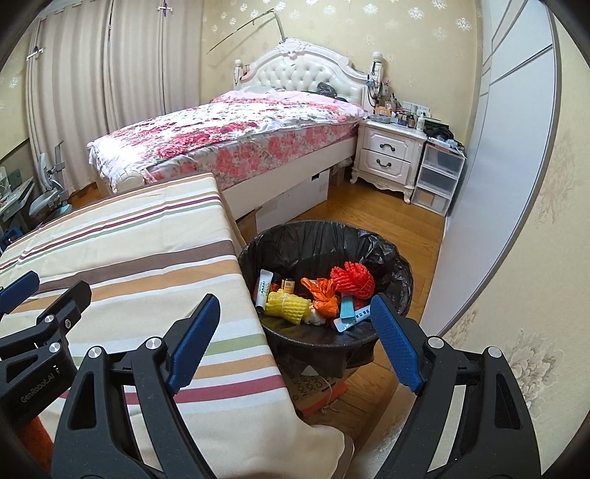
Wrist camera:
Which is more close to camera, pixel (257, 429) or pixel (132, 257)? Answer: pixel (257, 429)
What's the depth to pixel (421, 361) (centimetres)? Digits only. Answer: 6
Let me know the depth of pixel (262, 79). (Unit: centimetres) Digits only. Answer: 219
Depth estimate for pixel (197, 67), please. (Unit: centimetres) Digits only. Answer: 232
